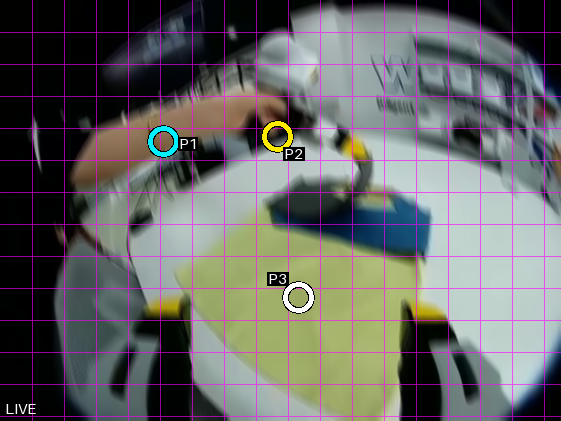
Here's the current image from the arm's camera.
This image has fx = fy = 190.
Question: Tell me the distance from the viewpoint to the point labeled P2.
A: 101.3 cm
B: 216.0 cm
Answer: B

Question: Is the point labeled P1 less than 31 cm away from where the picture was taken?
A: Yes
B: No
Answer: A

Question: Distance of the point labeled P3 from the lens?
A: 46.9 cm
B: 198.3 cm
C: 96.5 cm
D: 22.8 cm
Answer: D

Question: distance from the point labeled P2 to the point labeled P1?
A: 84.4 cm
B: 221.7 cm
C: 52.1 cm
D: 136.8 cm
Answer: B

